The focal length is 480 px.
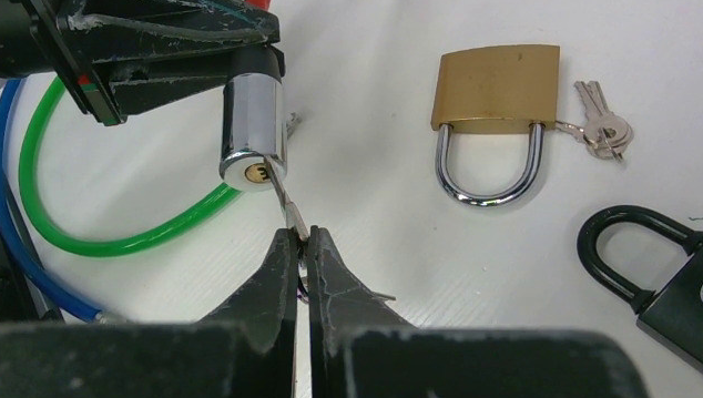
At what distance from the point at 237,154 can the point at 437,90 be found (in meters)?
0.168

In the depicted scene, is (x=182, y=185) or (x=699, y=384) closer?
(x=699, y=384)

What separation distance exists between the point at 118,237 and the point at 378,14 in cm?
26.0

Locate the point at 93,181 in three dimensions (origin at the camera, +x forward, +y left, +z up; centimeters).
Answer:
(39.3, 22.2, 1.5)

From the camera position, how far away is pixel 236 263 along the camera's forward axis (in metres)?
0.309

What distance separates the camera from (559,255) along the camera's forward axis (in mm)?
245

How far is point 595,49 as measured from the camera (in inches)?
11.16

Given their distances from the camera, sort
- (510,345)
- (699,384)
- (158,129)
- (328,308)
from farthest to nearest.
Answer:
(158,129)
(699,384)
(328,308)
(510,345)

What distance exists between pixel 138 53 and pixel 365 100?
16.9 cm

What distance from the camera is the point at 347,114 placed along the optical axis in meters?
0.327

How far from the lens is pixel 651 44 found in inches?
10.77

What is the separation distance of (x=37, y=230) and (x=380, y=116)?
0.302m

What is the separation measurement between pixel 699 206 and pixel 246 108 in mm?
210

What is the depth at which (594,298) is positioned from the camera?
232mm

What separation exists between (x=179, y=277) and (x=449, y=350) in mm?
315

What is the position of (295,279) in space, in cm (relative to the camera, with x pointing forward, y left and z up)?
(10.2, 1.2, -1.7)

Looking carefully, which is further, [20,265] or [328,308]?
[20,265]

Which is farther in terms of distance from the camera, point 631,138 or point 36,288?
point 36,288

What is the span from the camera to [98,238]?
363mm

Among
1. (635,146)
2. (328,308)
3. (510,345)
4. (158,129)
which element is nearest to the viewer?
(510,345)

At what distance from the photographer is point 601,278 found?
224 mm

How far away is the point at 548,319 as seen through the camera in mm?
235

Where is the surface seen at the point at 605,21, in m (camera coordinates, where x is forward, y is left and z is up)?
(0.289, -0.148, 0.104)
